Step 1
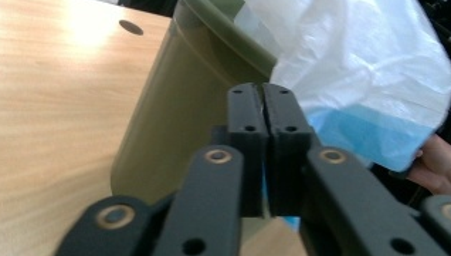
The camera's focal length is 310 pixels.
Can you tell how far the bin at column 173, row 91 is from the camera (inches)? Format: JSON {"estimate_in": 8.4}
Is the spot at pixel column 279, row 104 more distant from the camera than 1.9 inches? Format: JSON {"estimate": true}
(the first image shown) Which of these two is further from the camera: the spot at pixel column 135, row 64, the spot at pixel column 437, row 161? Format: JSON {"estimate": "spot at pixel column 135, row 64"}
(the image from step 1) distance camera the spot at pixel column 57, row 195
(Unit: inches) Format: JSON {"estimate_in": 10.3}
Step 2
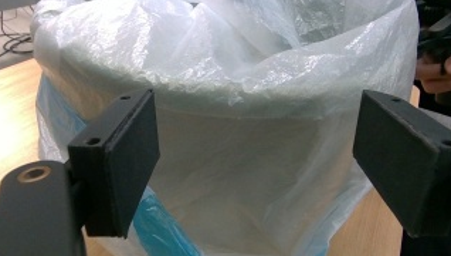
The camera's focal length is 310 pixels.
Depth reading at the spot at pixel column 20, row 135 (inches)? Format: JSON {"estimate_in": 14.9}
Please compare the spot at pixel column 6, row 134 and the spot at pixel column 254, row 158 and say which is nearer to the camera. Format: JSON {"estimate": "spot at pixel column 254, row 158"}
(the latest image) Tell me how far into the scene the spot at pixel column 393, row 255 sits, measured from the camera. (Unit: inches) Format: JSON {"estimate_in": 10.9}
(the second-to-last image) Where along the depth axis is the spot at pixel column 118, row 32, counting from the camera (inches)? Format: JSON {"estimate_in": 21.9}
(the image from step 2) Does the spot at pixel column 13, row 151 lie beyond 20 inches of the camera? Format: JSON {"estimate": false}
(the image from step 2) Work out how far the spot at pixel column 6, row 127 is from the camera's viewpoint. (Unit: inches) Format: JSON {"estimate_in": 15.3}
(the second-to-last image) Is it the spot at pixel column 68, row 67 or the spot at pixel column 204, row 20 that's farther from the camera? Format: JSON {"estimate": "spot at pixel column 68, row 67"}
